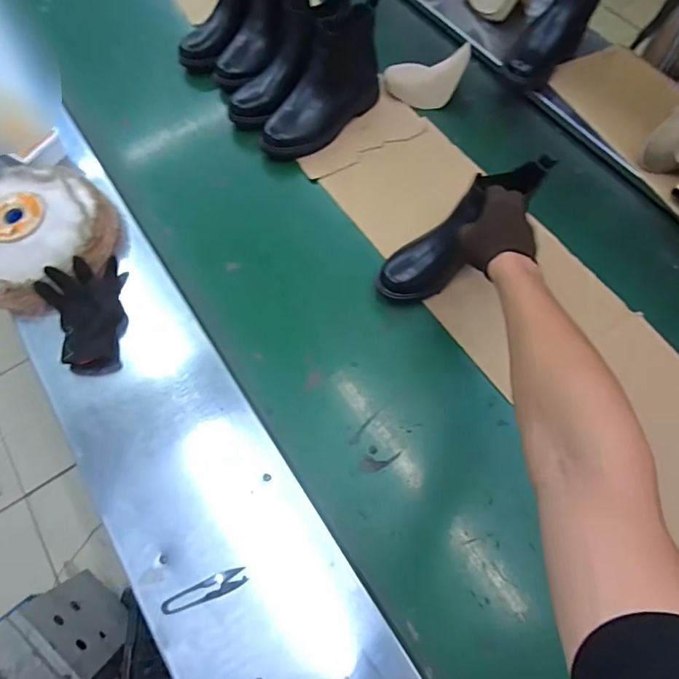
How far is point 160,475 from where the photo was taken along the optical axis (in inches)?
24.28

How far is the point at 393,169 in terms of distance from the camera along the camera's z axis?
2.678 feet

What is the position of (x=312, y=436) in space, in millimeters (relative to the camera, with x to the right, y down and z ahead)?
(-38, 134, 649)

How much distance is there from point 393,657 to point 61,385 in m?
0.56

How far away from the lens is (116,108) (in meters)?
0.91

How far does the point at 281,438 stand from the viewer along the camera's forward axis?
641mm

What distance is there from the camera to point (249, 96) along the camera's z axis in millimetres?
833

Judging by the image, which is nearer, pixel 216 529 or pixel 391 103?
pixel 216 529

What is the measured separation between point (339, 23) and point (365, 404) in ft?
2.00

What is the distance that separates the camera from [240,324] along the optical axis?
0.72 metres

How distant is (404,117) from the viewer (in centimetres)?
86.2

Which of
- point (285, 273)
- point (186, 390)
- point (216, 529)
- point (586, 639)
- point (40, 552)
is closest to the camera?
point (586, 639)

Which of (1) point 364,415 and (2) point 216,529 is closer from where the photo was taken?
(2) point 216,529

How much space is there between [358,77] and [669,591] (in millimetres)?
842

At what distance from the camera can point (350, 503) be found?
613mm

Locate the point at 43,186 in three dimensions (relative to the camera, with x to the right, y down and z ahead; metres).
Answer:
(-0.457, -0.235, 0.719)

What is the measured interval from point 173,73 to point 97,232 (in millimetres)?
461

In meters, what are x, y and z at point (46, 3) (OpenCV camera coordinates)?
(-0.634, -0.727, 1.008)

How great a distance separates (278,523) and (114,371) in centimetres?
32.2

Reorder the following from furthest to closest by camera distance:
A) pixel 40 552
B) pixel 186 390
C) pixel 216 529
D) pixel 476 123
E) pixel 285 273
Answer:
1. pixel 40 552
2. pixel 476 123
3. pixel 285 273
4. pixel 186 390
5. pixel 216 529

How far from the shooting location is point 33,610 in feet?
3.09

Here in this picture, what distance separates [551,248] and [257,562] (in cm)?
59.3

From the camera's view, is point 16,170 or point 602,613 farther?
point 16,170
